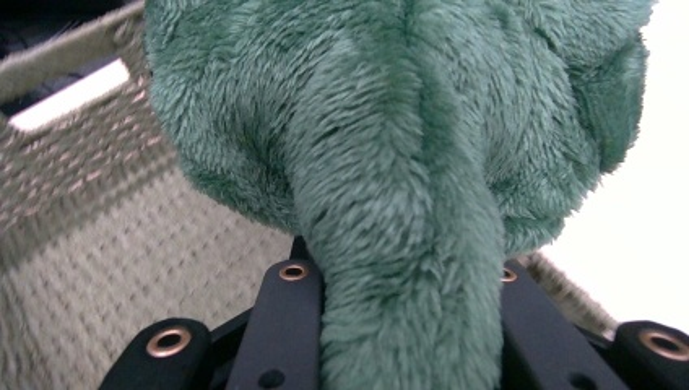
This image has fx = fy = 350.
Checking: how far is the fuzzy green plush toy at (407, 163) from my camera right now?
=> 67 mm
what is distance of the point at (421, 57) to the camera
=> 73 mm
